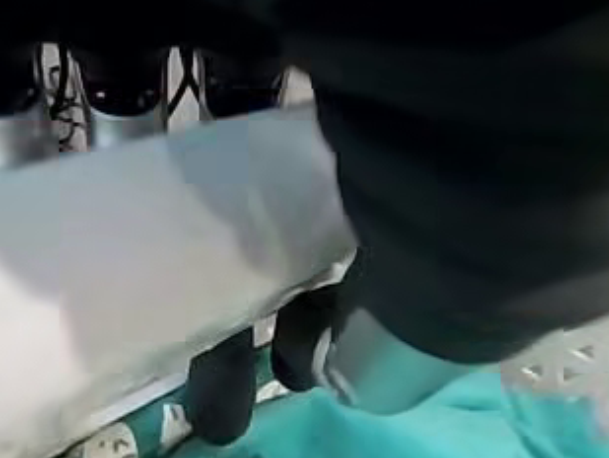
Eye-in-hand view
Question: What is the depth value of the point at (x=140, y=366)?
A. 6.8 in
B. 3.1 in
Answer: B.

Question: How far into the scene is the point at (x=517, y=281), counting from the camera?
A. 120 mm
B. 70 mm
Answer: B.

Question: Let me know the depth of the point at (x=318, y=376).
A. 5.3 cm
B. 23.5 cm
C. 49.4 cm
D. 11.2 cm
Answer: D.

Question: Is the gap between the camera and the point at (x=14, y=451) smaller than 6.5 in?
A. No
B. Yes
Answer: B.

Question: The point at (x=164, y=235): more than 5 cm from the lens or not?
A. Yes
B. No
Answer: A.

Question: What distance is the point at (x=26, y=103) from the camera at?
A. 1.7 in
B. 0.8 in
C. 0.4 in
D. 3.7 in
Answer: D.

